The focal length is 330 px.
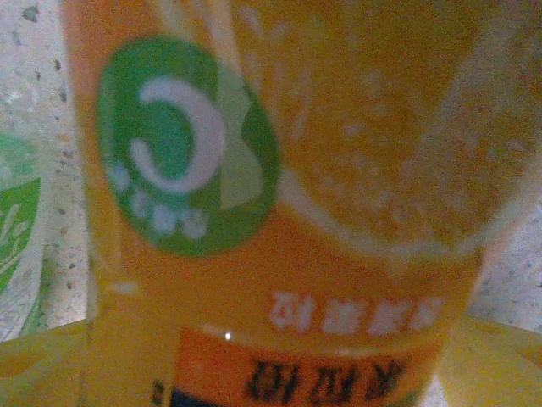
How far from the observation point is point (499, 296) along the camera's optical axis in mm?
88

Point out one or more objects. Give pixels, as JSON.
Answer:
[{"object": "orange-label bottle", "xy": [279, 213]}]

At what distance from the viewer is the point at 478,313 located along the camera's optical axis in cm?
9.0

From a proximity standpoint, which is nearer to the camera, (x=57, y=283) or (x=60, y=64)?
(x=60, y=64)

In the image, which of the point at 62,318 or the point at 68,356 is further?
the point at 62,318

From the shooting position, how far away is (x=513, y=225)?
80 millimetres

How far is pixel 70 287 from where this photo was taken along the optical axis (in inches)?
4.21

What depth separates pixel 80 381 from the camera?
0.236 ft

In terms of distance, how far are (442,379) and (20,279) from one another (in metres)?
0.113

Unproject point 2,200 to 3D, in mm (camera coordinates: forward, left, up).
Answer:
(68, 56, 1)

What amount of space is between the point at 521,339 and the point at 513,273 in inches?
0.74

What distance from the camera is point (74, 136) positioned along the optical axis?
87 mm

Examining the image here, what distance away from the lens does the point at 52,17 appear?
7.7 centimetres

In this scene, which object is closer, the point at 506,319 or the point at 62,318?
the point at 506,319

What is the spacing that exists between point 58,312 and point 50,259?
0.021 meters

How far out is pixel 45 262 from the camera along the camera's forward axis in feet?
0.344

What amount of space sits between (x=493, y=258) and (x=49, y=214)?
0.124 meters

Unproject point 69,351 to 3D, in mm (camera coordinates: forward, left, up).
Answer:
(69, 42, -30)
